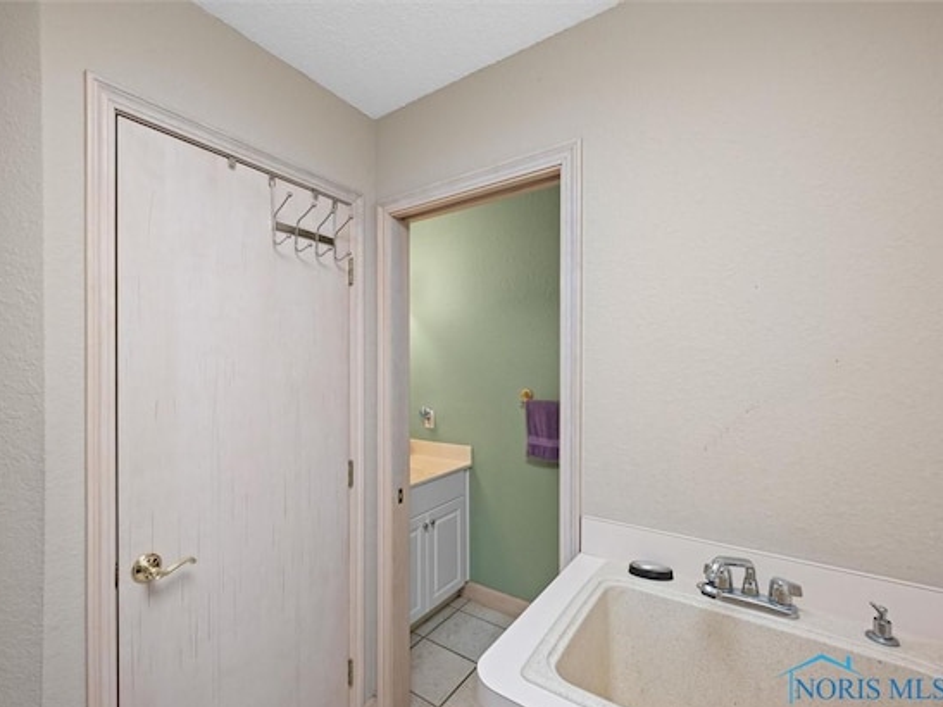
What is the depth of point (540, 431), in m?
2.23
